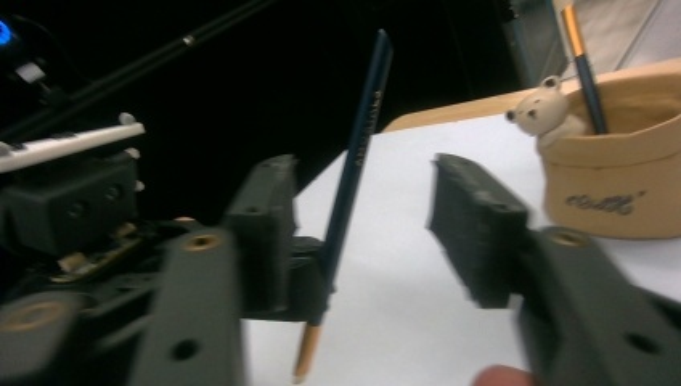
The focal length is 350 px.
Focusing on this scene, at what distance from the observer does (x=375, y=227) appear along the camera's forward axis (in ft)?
1.214

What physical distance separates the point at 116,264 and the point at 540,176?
1.025 ft

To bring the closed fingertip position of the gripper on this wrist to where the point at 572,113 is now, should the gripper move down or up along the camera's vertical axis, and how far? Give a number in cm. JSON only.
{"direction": "up", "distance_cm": 5.9}

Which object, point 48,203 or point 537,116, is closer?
point 48,203

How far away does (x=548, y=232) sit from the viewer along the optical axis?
0.077 m

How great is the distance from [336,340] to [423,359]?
76mm

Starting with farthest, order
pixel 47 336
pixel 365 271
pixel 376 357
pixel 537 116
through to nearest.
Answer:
1. pixel 365 271
2. pixel 376 357
3. pixel 537 116
4. pixel 47 336

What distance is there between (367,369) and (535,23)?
1921 mm

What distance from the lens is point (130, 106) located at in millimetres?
1007

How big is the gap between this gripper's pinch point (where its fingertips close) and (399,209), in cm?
26.5

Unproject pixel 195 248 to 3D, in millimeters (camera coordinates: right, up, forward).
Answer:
(-30, -12, 73)

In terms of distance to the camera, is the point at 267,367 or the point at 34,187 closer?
the point at 34,187

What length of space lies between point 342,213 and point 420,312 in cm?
16.6

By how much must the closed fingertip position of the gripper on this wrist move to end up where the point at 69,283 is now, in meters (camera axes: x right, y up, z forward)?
(-0.122, -0.032, 0.033)

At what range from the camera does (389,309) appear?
26.8cm

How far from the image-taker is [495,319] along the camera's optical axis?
21.6 cm

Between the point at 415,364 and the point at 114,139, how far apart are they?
0.214 meters

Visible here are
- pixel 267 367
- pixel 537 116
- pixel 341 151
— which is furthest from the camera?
pixel 341 151

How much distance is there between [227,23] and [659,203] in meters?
1.236

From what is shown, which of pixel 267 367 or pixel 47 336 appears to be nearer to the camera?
pixel 47 336

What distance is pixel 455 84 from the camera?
1.363 m

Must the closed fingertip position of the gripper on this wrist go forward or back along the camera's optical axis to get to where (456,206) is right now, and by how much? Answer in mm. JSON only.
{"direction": "back", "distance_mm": 21}

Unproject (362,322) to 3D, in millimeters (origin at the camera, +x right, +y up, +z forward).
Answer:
(17, -101, 271)

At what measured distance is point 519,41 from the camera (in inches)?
55.10

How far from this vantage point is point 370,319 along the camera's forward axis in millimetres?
270

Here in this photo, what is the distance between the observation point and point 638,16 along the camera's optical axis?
78.12 inches

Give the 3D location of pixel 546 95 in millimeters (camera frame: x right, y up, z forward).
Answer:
(116, 54, 194)
